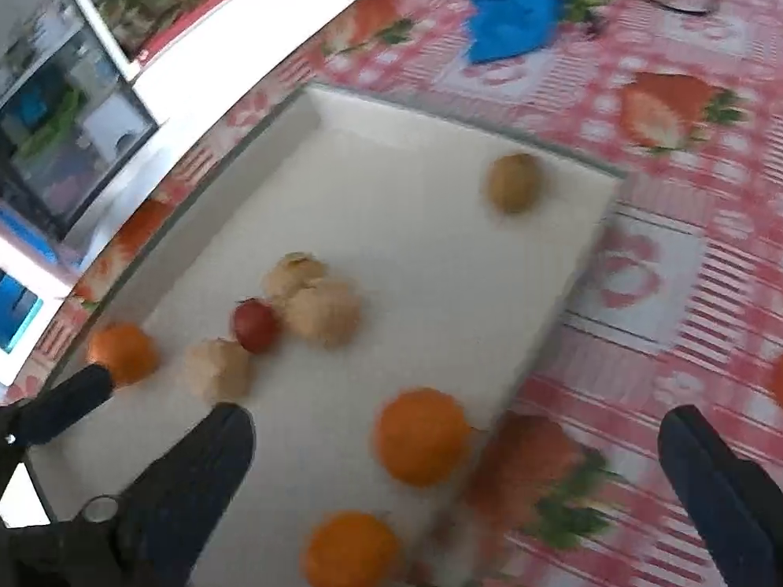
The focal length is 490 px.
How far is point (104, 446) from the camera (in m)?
0.200
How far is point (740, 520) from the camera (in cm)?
6.5
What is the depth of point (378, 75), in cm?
33.4
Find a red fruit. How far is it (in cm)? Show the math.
Pixel: (253, 323)
Endpoints: (236, 306), (274, 344)
Apparent size = sqrt((274 - 236)**2 + (344 - 306)**2) = 54 px
Physical size ~ 2.4 cm
Distance from the camera = focal length * physical size / apparent size = 490 * 2.4 / 54 = 21.8 cm
